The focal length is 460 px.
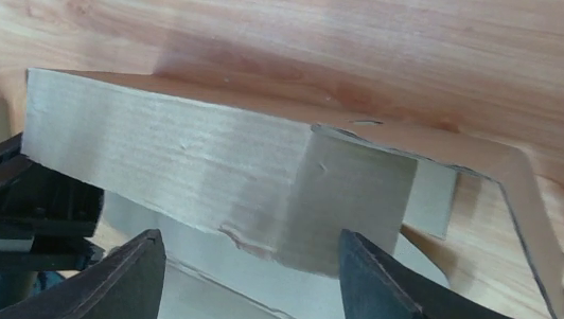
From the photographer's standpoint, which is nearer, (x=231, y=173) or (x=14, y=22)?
(x=231, y=173)

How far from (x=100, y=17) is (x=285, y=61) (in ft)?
0.531

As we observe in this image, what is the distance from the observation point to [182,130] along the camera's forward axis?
0.179 meters

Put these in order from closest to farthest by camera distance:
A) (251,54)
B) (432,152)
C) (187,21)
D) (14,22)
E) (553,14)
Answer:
1. (432,152)
2. (553,14)
3. (251,54)
4. (187,21)
5. (14,22)

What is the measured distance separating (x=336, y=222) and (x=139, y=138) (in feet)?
0.306

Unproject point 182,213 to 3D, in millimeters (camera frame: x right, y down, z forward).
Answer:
(-39, 21, 176)

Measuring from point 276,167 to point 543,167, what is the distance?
0.123 meters

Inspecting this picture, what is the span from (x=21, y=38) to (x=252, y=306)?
0.308 meters

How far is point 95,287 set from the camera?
8.9 centimetres

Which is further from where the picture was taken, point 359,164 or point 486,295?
point 486,295

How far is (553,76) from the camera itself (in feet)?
0.629

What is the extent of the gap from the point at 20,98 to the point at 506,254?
41.8 cm

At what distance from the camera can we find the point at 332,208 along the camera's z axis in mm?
152

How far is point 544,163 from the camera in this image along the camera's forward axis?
0.201 m

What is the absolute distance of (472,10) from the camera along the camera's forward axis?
0.202m

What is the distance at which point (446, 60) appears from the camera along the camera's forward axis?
212 millimetres

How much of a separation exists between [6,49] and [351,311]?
1.392 ft

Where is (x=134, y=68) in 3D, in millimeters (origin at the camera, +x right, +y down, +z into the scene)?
(-106, -65, 323)

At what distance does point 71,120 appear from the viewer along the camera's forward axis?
0.710ft

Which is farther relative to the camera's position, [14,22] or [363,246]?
[14,22]

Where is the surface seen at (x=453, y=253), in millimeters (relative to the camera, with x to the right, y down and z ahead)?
(85, 47, 230)

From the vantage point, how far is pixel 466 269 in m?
0.229

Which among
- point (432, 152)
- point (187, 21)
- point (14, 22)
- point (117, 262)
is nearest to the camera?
point (117, 262)
